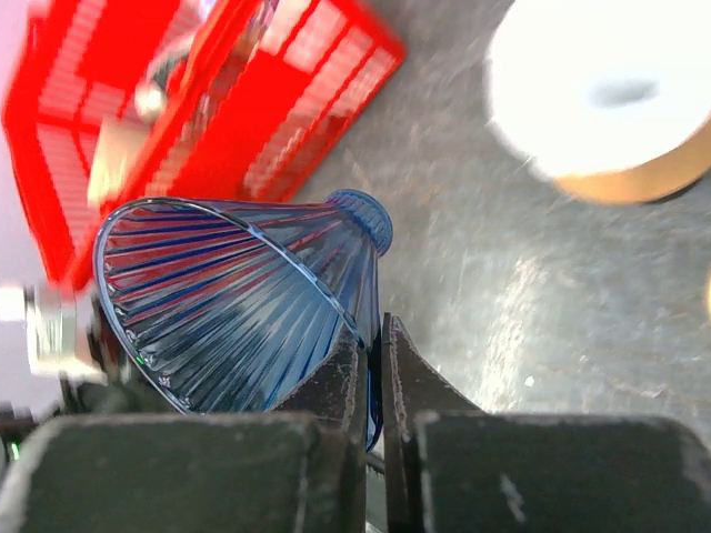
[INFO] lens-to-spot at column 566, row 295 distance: 42.9 centimeters
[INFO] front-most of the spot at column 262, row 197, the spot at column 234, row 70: The spot at column 234, row 70
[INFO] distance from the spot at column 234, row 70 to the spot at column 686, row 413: 46.7 centimeters
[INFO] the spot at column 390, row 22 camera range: 55.8 centimeters
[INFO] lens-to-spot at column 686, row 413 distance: 36.8 centimeters
